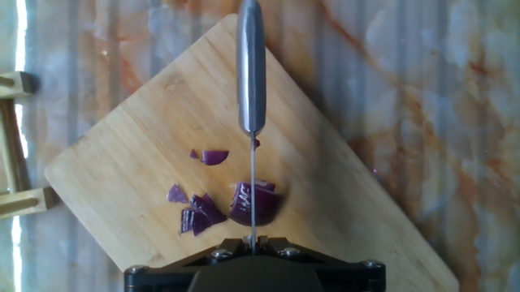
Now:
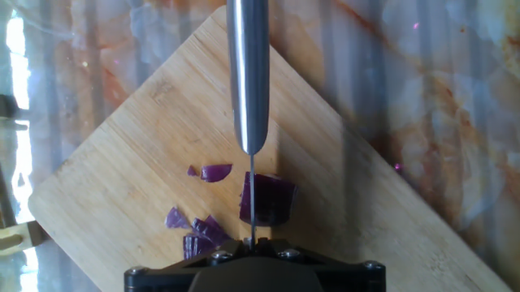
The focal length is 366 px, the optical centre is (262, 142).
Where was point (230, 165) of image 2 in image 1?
[227, 151]
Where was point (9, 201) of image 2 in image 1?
[26, 168]
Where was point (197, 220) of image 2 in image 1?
[196, 196]
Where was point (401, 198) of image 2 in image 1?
[370, 191]
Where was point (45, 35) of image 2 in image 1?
[71, 24]
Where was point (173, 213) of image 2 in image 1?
[174, 189]
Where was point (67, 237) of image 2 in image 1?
[79, 203]
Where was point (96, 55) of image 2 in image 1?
[115, 46]
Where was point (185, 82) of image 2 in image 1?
[194, 77]
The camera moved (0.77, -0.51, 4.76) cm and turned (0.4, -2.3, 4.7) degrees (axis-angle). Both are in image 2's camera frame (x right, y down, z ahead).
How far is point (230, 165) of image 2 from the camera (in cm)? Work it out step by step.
Match in image 1: (227, 151)
Lens distortion: small
Corrected for the turn = (227, 151) rotated by (-0.4, 2.3, -4.7) degrees = (243, 156)
Disparity in x = 243 - 230 = 13 px
Pixels from centre = 243 - 262 = -19 px
Depth = (focal length * move right - pixels from centre * move ahead) / disparity = (366 * 0.77 - (-19) * 4.76) / 13 = (281.82 - (-90.44)) / 13 = 372.26 / 13 = 28.6 cm
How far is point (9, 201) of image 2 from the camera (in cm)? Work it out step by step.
Match in image 1: (26, 168)
Lens distortion: small
Corrected for the turn = (26, 168) rotated by (-0.4, 2.3, -4.7) degrees = (49, 188)
Disparity in x = 49 - 9 = 40 px
Pixels from centre = 49 - 262 = -213 px
Depth = (focal length * move right - pixels from centre * move ahead) / disparity = (366 * 0.77 - (-213) * 4.76) / 40 = (281.82 - (-1013.88)) / 40 = 1295.7 / 40 = 32.4 cm
